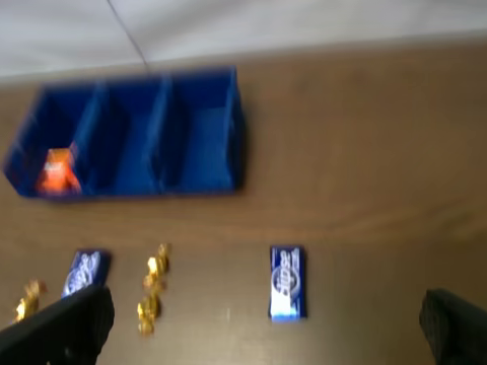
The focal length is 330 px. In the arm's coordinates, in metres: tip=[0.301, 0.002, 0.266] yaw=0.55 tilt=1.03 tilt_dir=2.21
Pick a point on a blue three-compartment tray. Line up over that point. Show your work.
Blue three-compartment tray: at (205, 161)
Going straight down, the gripper lands at: (308, 353)
Error right in the picture ≈ -0.137 m
Error up in the picture ≈ 0.243 m
Picture right, in the arm's axes = (cos(yaw), sin(yaw)) = (cos(0.55), sin(0.55)) = (0.853, 0.523)
Picture up, in the arm's axes = (-sin(yaw), cos(yaw)) = (-0.523, 0.853)
Move = error right · picture right + error up · picture up = -0.137 · (0.853, 0.523) + 0.243 · (-0.523, 0.853) = (-0.244, 0.136) m
Goal = tip + move = (0.301, 0.002) + (-0.244, 0.136) = (0.057, 0.138) m
Length of the move = √((-0.244)² + 0.136²) = 0.279 m
Lined up already (within 0.02 m)? 0.279 ≥ 0.02, so no
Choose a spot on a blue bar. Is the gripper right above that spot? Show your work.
Blue bar: at (84, 273)
Going straight down, the gripper lands at: (308, 353)
Error right in the picture ≈ -0.256 m
Error up in the picture ≈ 0.078 m
Picture right, in the arm's axes = (cos(yaw), sin(yaw)) = (cos(0.55), sin(0.55)) = (0.853, 0.523)
Picture up, in the arm's axes = (-sin(yaw), cos(yaw)) = (-0.523, 0.853)
Move = error right · picture right + error up · picture up = -0.256 · (0.853, 0.523) + 0.078 · (-0.523, 0.853) = (-0.259, -0.067) m
Goal = tip + move = (0.301, 0.002) + (-0.259, -0.067) = (0.042, -0.065) m
Length of the move = √((-0.259)² + (-0.067)²) = 0.268 m
Lined up (within 0.02 m)? 0.268 ≥ 0.02, so no
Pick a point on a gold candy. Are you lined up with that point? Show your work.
Gold candy: at (27, 300)
Going straight down, the gripper lands at: (308, 353)
Error right in the picture ≈ -0.343 m
Error up in the picture ≈ 0.052 m
Picture right, in the arm's axes = (cos(yaw), sin(yaw)) = (cos(0.55), sin(0.55)) = (0.853, 0.523)
Picture up, in the arm's axes = (-sin(yaw), cos(yaw)) = (-0.523, 0.853)
Move = error right · picture right + error up · picture up = -0.343 · (0.853, 0.523) + 0.052 · (-0.523, 0.853) = (-0.320, -0.135) m
Goal = tip + move = (0.301, 0.002) + (-0.320, -0.135) = (-0.019, -0.133) m
Length of the move = √((-0.320)² + (-0.135)²) = 0.347 m
Lined up (within 0.02 m)? 0.347 ≥ 0.02, so no
